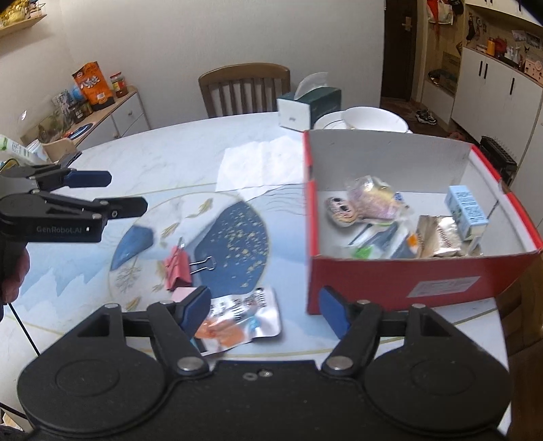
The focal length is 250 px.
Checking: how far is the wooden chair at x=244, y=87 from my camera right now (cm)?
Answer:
I'd estimate 111.1 cm.
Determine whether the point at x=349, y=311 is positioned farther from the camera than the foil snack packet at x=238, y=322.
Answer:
No.
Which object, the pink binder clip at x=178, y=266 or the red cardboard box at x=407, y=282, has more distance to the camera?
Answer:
It would be the pink binder clip.
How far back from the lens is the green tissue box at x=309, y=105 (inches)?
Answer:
It's about 18.3 in away.
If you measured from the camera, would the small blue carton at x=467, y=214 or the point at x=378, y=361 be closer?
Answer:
It's the point at x=378, y=361.
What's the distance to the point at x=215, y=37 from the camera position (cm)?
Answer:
About 91.1 cm.
